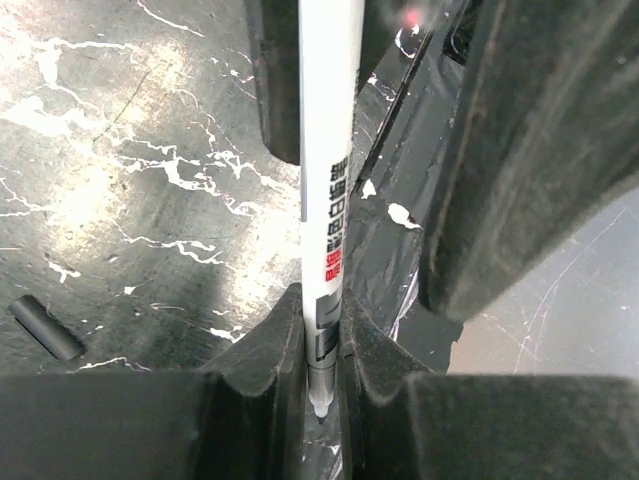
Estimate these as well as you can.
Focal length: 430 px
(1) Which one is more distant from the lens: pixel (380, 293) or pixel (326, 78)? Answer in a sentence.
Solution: Ranking pixel (380, 293) and pixel (326, 78) by depth, the farther comes out as pixel (380, 293).
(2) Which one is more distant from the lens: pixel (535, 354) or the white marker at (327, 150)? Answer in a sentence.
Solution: Ranking pixel (535, 354) and the white marker at (327, 150) by depth, the farther comes out as pixel (535, 354).
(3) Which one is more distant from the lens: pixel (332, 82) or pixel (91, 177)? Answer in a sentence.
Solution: Ranking pixel (332, 82) and pixel (91, 177) by depth, the farther comes out as pixel (91, 177).
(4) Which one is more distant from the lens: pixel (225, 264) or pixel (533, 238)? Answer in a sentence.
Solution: Ranking pixel (225, 264) and pixel (533, 238) by depth, the farther comes out as pixel (225, 264).
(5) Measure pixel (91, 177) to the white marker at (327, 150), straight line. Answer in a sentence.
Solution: The distance separating pixel (91, 177) and the white marker at (327, 150) is roughly 20.9 centimeters.
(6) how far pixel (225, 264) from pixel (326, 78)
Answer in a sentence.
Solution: Pixel (225, 264) and pixel (326, 78) are 20.7 centimeters apart.
